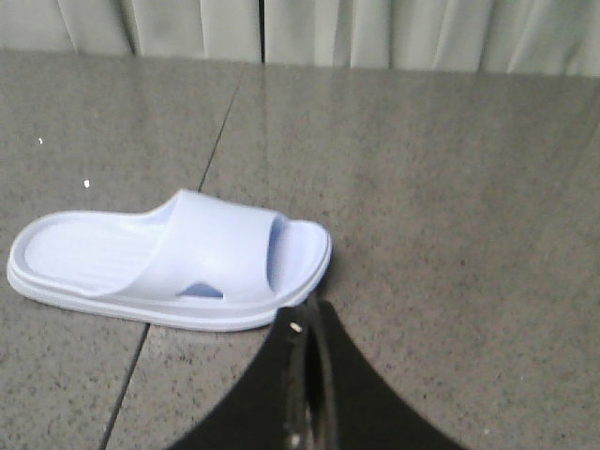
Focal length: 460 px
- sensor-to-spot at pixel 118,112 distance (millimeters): 565
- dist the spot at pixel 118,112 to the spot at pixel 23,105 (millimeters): 119
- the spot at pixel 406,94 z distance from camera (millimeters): 624
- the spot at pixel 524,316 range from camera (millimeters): 344
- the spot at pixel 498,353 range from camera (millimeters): 319
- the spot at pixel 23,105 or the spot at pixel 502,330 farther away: spot at pixel 23,105
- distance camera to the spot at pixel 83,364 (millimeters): 305
